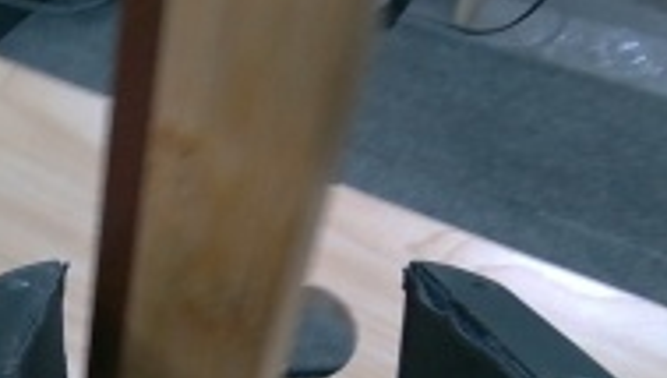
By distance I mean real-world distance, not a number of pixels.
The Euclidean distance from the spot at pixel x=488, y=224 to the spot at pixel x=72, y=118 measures 0.97 m.
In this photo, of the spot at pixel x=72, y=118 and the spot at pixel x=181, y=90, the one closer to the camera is the spot at pixel x=181, y=90.
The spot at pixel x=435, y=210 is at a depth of 1.30 m.
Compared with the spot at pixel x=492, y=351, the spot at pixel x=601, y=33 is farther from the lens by 1.59 m.
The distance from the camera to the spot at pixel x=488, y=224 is 1.29 m.
